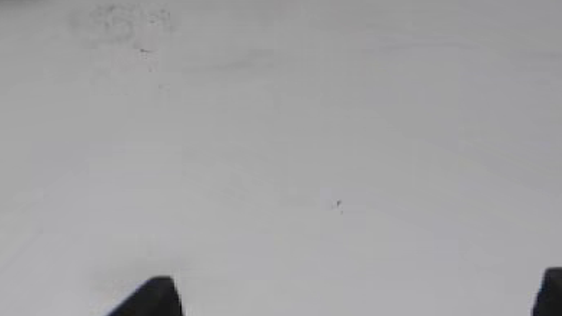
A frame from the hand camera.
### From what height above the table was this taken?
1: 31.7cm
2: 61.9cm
1

